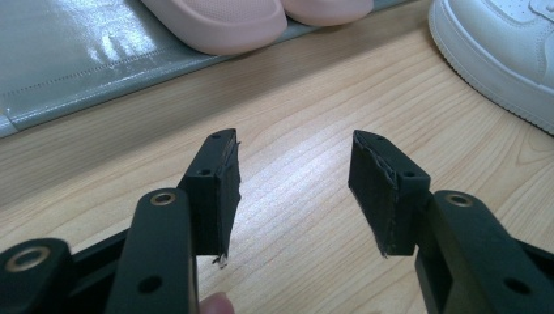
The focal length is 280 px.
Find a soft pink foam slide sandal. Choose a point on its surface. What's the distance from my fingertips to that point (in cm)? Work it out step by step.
Where the fingertips would meet: pixel (302, 162), depth ≈ 11.2 cm
Soft pink foam slide sandal: pixel (222, 26), depth ≈ 19.4 cm
Ahead = object depth − fingertip depth = 19.4 − 11.2 = 8.2 cm
Right of the fingertips ≈ -4.7 cm
Down from the fingertips ≈ -9.1 cm
Straight-line distance = √(ahead² + right² + down²) = √(8.2² + (-4.7)² + (-9.1)²) = 13.1 cm
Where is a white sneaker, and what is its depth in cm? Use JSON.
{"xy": [493, 34], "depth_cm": 25.0}
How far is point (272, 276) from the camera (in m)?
0.15
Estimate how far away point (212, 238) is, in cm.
8.3
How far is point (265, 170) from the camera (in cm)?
18.2
